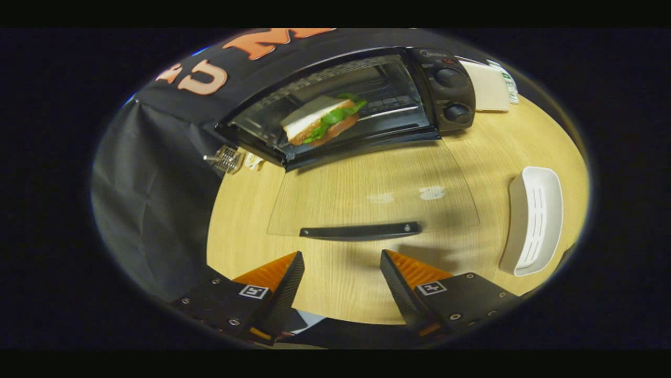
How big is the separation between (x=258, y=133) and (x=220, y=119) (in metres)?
0.078

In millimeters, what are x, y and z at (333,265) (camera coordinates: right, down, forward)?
(-10, 119, 235)

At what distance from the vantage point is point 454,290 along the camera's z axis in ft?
0.206

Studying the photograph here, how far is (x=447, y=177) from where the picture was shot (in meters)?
0.190

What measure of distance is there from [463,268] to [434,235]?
0.062 meters

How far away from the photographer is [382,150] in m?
0.259

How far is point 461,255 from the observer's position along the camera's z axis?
0.152m

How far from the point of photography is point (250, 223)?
0.404 meters

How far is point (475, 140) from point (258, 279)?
0.305 metres

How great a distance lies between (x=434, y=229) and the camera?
0.180 m

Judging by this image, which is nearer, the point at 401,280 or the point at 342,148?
the point at 401,280

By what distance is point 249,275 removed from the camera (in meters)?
0.093

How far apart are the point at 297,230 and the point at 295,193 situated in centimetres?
8.7

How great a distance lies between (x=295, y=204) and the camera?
327mm

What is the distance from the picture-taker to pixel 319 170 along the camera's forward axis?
325 mm

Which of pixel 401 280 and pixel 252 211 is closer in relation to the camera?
pixel 401 280

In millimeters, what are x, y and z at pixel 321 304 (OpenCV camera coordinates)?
(-30, 204, 227)

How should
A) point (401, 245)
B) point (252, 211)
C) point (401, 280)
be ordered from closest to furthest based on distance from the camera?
point (401, 280) → point (401, 245) → point (252, 211)

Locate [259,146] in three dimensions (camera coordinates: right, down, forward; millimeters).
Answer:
(-147, -103, 277)

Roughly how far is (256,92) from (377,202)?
0.786 ft

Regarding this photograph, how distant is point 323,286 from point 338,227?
4.45 inches

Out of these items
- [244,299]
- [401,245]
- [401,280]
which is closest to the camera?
[244,299]
